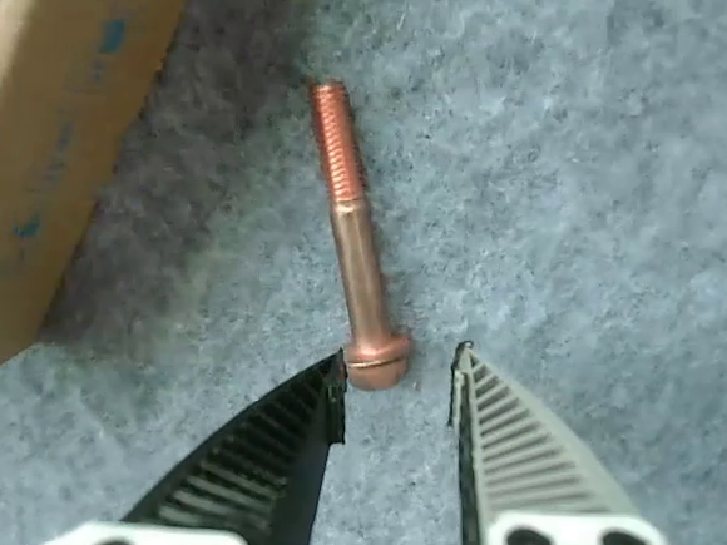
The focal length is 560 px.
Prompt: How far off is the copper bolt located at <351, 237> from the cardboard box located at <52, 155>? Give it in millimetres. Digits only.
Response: 65

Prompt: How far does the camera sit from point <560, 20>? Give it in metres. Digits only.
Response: 0.127

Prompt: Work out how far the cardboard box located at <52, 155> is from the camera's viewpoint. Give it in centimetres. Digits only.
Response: 11.8

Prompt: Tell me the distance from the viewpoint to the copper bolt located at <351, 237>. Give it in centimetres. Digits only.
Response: 13.6

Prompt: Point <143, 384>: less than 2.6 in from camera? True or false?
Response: false

